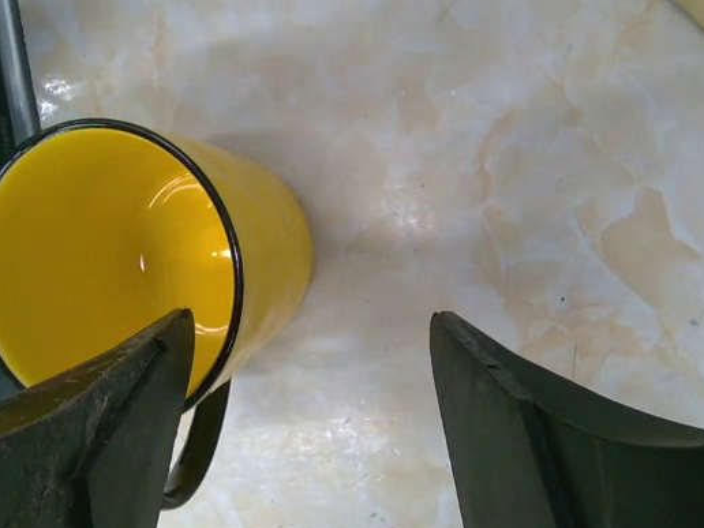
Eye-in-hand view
1. Swiping the yellow mug at (112, 225) away from the gripper: right or left, from the camera's view?
(1) right
(2) left
(2)
2. Suppose the yellow mug at (112, 225) gets nudged to the right in the picture; would it end up more centred?
(1) no
(2) yes
(2)
